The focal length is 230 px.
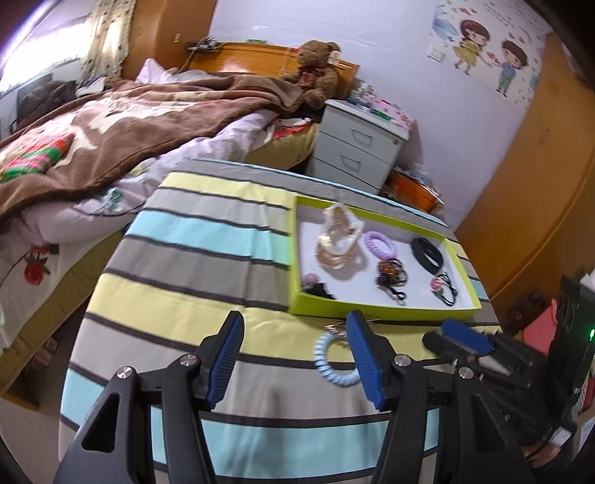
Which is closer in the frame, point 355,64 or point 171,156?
point 171,156

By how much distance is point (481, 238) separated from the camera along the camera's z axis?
2.844 ft

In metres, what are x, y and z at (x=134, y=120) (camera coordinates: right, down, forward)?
(-0.492, -0.419, 0.481)

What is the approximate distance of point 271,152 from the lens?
2.647 feet

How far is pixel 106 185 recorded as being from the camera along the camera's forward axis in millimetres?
325

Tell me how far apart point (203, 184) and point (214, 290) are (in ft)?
0.587

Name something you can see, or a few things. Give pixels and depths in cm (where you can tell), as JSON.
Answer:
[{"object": "dark beaded bracelet", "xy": [391, 274]}, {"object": "pink pompom tie", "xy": [312, 280]}, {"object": "purple coil tie", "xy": [379, 244]}, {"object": "brown blanket", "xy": [130, 123], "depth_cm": 46.4}, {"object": "black band", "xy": [428, 252]}, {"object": "orange box", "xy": [413, 190], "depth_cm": 111.1}]

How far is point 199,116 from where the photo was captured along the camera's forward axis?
66.0cm

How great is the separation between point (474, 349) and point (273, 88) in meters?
1.162

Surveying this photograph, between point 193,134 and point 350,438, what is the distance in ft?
2.278

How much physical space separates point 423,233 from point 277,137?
2.359ft

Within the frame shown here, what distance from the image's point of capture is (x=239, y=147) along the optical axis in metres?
0.582

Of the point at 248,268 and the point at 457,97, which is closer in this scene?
the point at 248,268

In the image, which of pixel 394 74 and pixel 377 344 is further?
pixel 394 74

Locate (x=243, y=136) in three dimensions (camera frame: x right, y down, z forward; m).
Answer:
(-0.150, -0.352, 0.595)

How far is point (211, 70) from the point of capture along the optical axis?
1330 mm

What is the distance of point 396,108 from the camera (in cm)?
96.6

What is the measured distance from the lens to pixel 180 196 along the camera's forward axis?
0.272 metres
